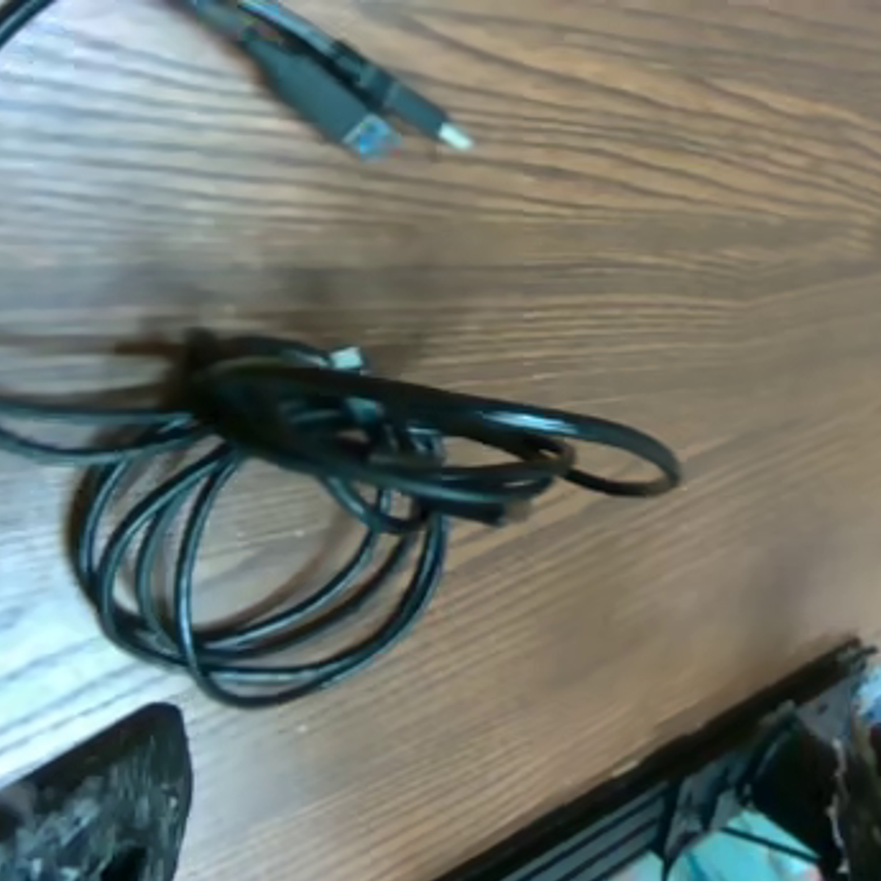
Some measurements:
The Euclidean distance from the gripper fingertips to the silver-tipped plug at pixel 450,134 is 21.0 cm.
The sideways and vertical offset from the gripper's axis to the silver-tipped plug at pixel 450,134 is 2.3 cm left and 5.0 cm up.
